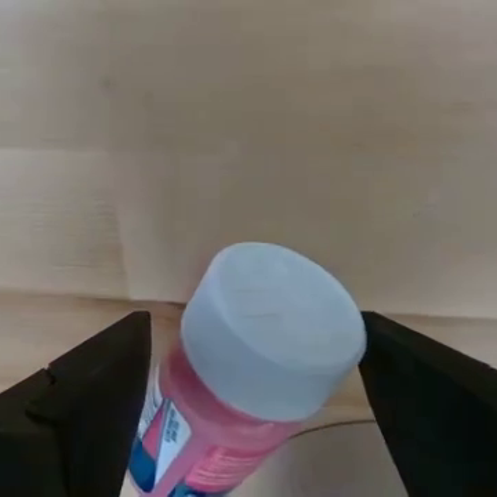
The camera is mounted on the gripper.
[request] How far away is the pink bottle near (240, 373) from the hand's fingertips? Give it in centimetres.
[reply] 1.8 centimetres
